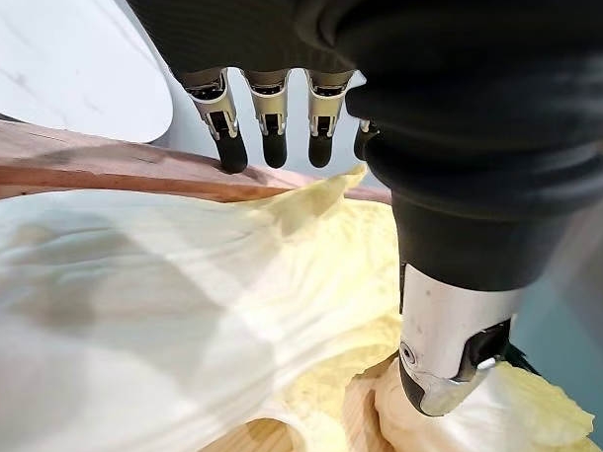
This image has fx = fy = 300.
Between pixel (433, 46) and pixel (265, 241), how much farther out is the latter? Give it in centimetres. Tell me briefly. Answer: The extra depth of pixel (265, 241) over pixel (433, 46) is 12.8cm.
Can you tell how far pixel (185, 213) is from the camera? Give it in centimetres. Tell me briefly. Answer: In camera coordinates, pixel (185, 213) has a depth of 15.2cm.
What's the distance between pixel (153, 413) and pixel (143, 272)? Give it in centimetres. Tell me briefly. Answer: A straight line from pixel (153, 413) to pixel (143, 272) would be 5.4cm long.
